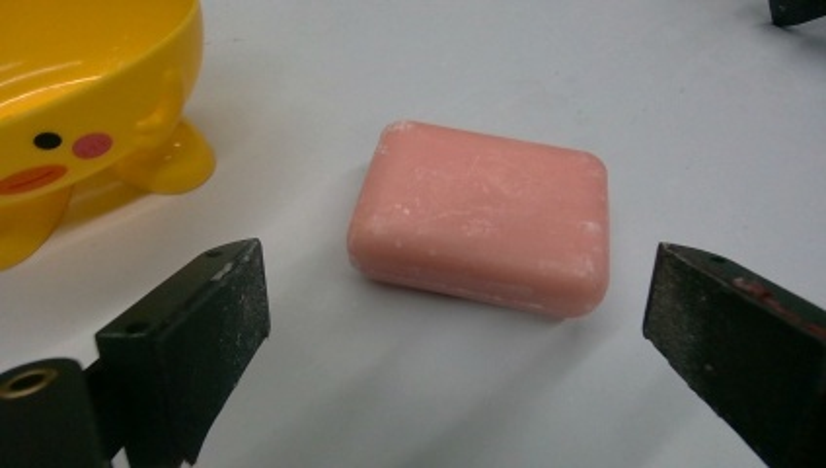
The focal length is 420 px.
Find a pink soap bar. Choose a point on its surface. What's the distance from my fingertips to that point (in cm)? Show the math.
Where the fingertips would meet: pixel (449, 262), depth ≈ 11.4 cm
Pink soap bar: pixel (480, 219), depth ≈ 12.3 cm
Forward = object depth − fingertip depth = 12.3 − 11.4 = 0.9 cm
Right of the fingertips ≈ 1.0 cm
Down from the fingertips ≈ -1.2 cm
Straight-line distance = √(forward² + right² + down²) = √(0.9² + 1.0² + (-1.2)²) = 1.8 cm
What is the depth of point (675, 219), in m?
0.16
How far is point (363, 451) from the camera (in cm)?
11.8
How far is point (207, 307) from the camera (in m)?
0.07
